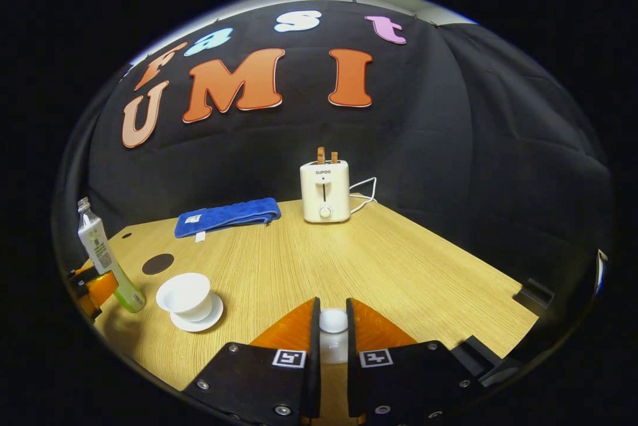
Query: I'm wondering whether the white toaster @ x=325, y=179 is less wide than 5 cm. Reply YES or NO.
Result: NO
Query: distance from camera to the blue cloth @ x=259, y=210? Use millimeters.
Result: That's 545 mm.
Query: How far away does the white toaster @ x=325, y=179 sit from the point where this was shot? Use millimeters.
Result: Around 454 mm.
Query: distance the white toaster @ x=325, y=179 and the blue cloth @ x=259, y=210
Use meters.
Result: Around 0.236 m, point to point.
